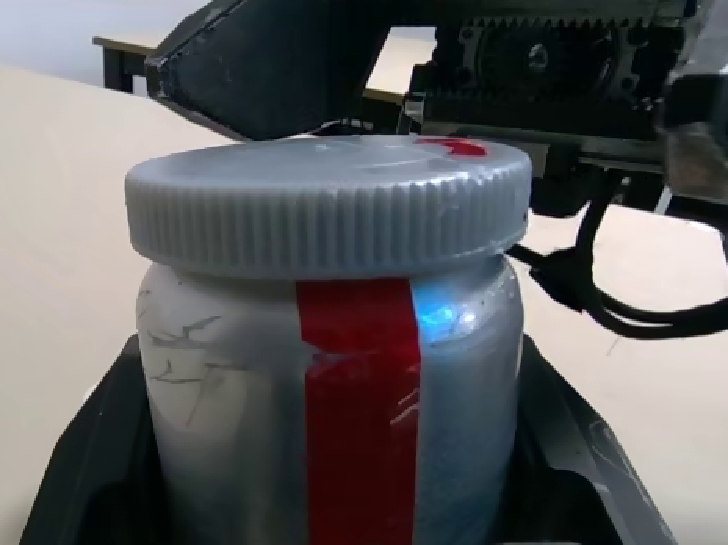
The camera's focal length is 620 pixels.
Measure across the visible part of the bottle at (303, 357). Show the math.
True span ≈ 4.9 cm
Edges: (143, 357), (518, 357)
Span in pixels = 518 - 143 = 375 px
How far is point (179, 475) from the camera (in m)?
0.081
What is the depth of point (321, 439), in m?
0.071
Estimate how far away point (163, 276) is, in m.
0.079
